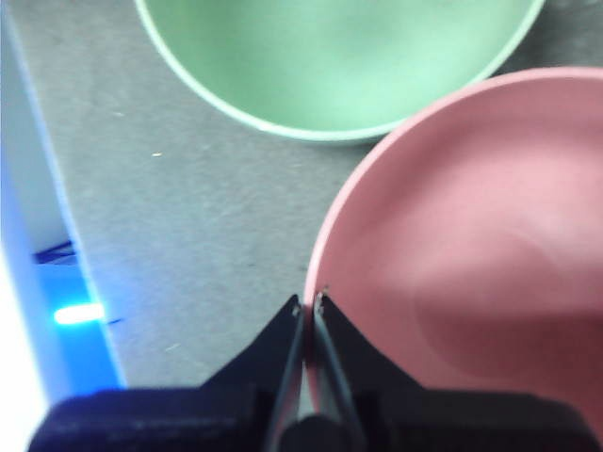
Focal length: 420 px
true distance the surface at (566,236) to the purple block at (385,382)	Not in frame
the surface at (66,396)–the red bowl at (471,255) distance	22 centimetres
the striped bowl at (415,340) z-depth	Striped bowl not found
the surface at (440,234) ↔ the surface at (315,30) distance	12 centimetres
